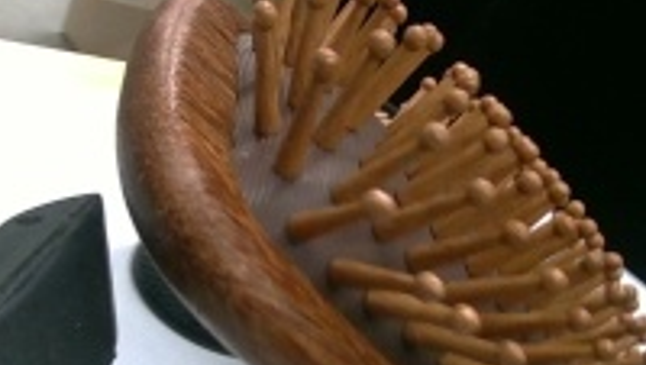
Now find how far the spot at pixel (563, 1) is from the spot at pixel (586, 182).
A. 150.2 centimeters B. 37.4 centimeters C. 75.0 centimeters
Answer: B
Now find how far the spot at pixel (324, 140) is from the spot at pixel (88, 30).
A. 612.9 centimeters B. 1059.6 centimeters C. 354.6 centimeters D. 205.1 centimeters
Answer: D
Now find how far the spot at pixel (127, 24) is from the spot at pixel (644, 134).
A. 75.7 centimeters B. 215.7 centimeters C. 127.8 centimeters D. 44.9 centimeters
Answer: C
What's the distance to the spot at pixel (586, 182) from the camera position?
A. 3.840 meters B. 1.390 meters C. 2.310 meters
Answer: B
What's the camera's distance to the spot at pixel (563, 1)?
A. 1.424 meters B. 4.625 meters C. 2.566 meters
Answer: A
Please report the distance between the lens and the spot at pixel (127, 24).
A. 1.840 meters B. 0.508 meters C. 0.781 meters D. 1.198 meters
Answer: A
